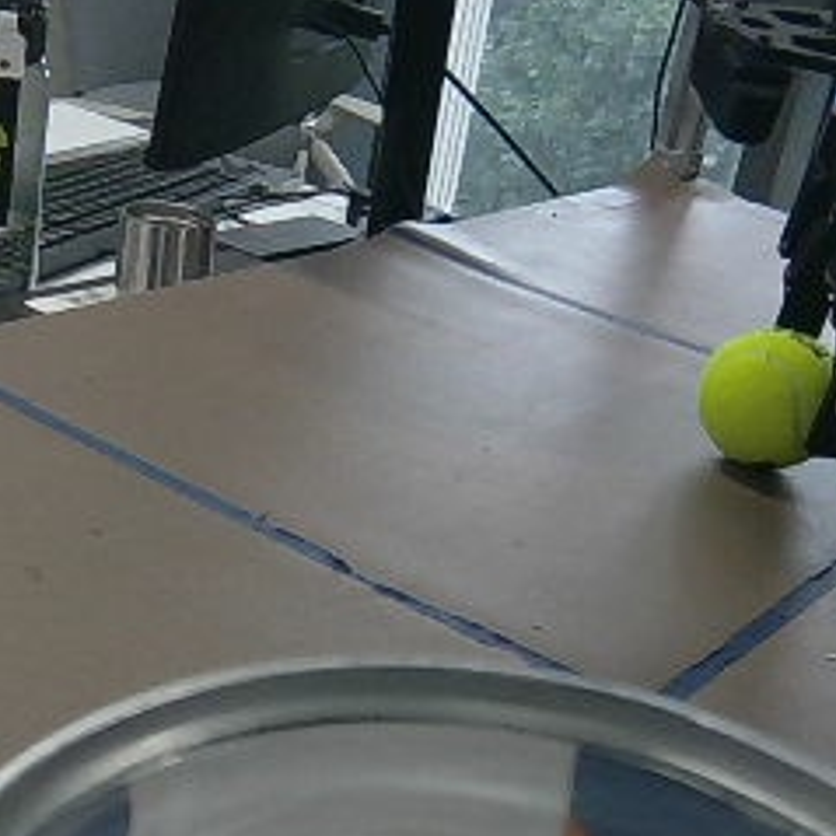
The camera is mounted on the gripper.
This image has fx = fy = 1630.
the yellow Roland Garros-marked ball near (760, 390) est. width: 54mm
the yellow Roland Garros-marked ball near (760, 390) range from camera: 748mm
